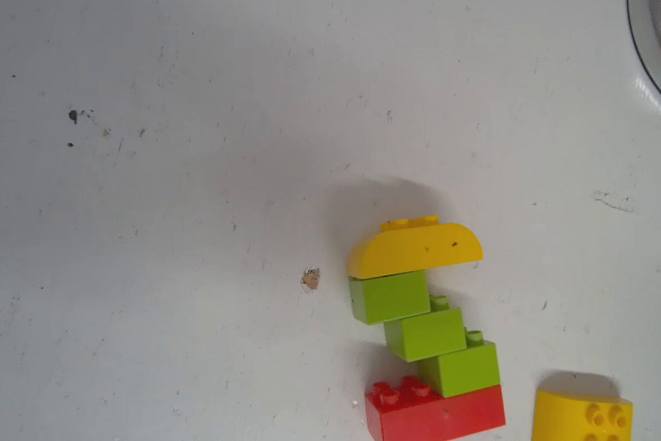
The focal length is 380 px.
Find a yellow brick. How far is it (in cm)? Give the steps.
Pixel: (581, 427)
Edges: (534, 424), (631, 432)
Size in pixels = √((631 − 534)² + (432 − 424)²) = 97 px
Real size ≈ 5.6 cm
Distance = focal length × real size / size in pixels = 380 × 5.6 / 97 = 21.9 cm
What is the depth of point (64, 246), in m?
0.176
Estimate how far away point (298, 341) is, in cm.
19.9
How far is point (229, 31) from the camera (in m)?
0.201
